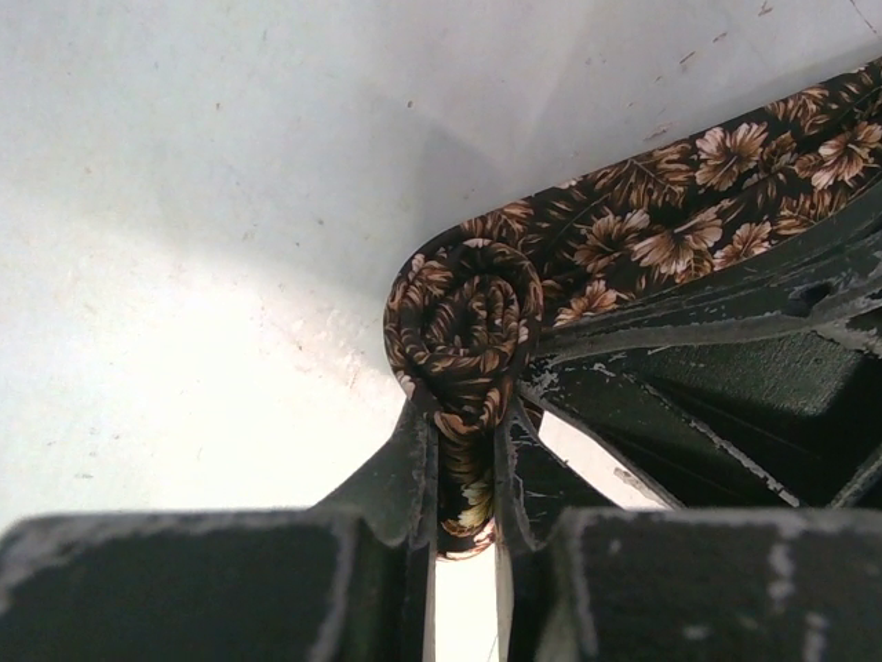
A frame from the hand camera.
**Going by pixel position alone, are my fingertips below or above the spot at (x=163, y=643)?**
Above

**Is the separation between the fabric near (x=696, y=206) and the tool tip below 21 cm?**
Yep

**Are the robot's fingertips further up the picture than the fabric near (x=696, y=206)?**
Nope

